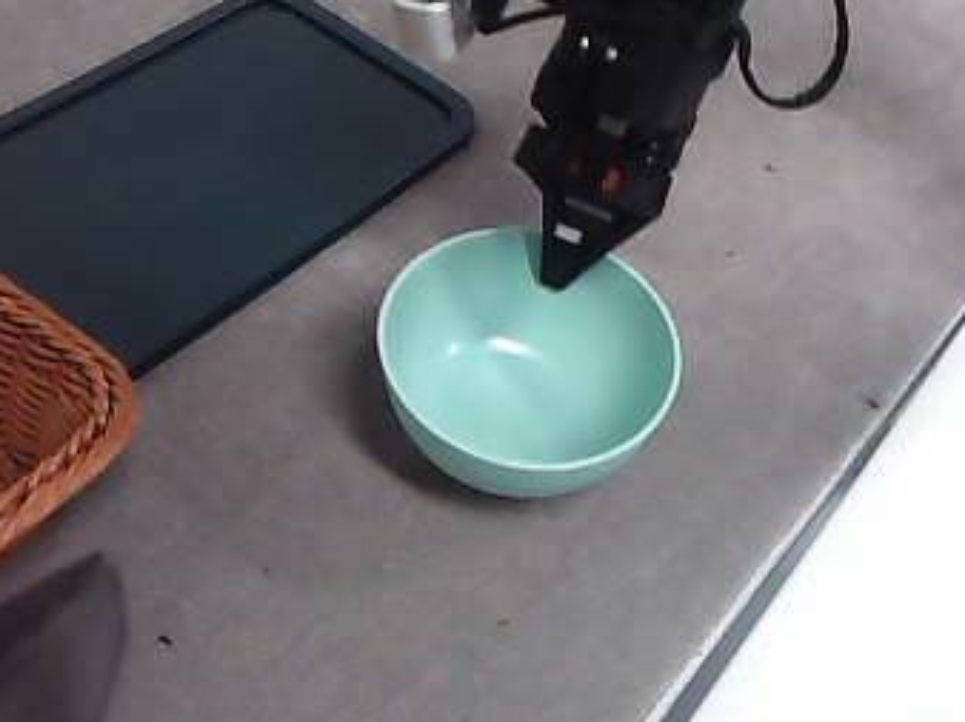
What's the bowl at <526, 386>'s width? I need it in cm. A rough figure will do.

12 cm.

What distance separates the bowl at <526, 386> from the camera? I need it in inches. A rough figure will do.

22 in.

